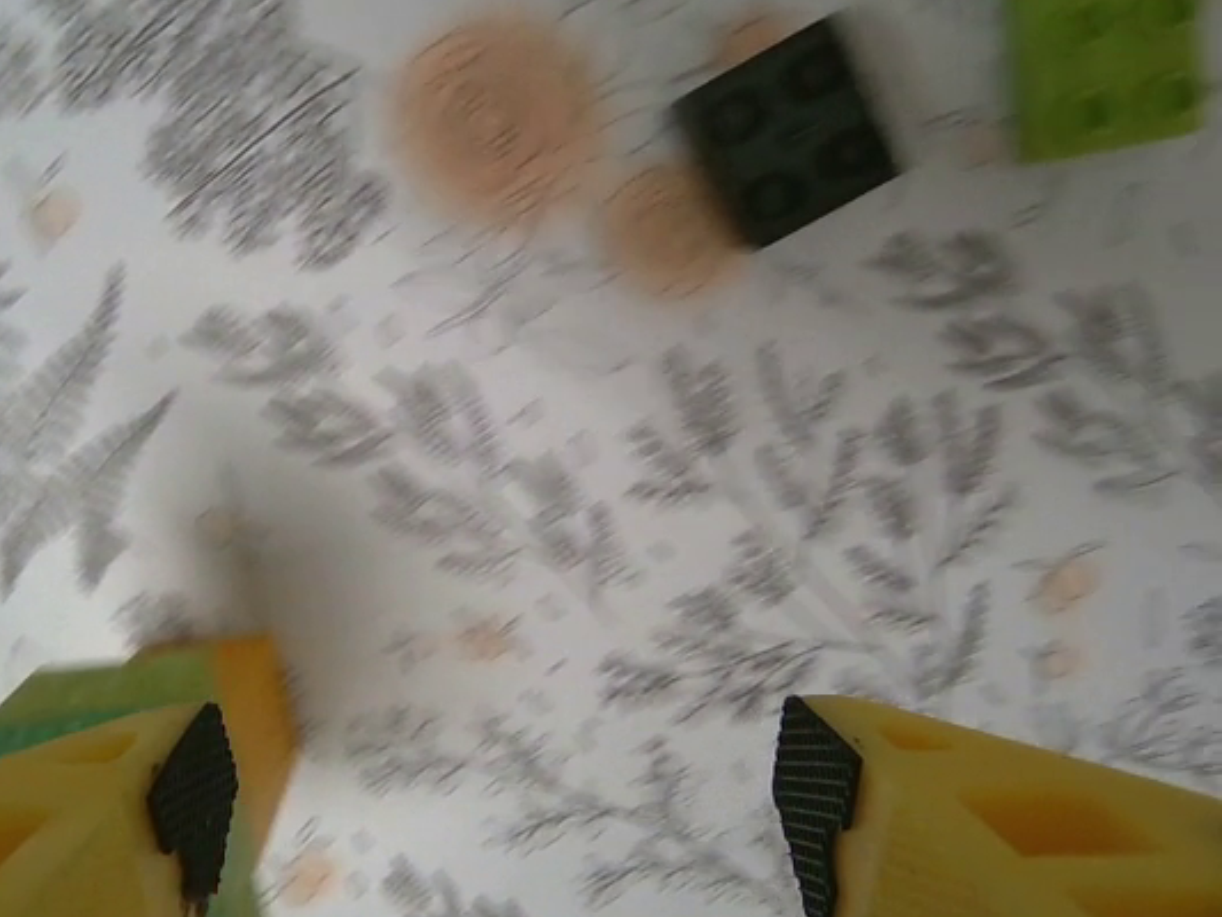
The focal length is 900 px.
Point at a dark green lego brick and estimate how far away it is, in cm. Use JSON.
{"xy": [787, 138], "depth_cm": 16.8}
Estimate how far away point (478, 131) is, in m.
0.179
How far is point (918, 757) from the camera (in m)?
0.075
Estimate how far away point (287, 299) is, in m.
0.186
